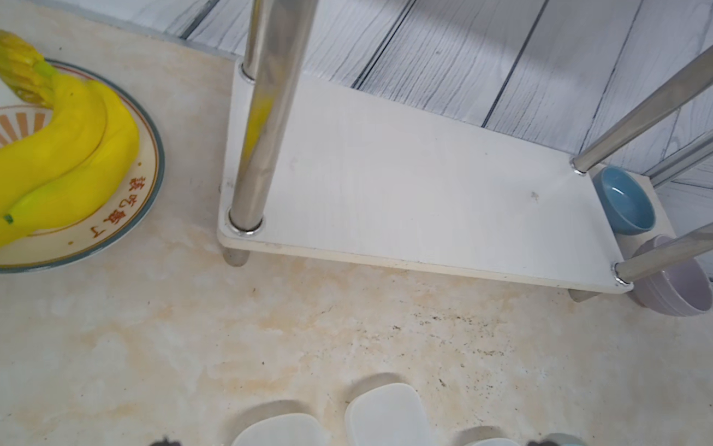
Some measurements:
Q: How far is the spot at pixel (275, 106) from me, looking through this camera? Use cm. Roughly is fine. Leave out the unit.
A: 19
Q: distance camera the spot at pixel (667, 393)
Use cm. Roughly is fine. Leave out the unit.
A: 50
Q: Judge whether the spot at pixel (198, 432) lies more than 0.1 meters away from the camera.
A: yep
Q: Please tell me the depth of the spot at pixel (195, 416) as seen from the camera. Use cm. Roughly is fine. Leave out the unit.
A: 27
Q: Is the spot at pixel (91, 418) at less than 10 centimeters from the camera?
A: nope
